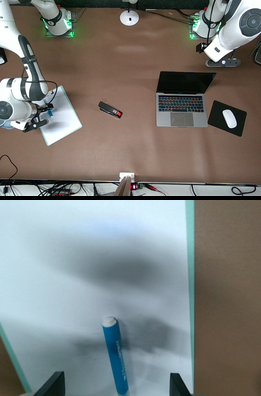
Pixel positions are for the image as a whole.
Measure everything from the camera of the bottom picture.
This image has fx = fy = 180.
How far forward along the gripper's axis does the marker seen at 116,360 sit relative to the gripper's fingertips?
36 millimetres.
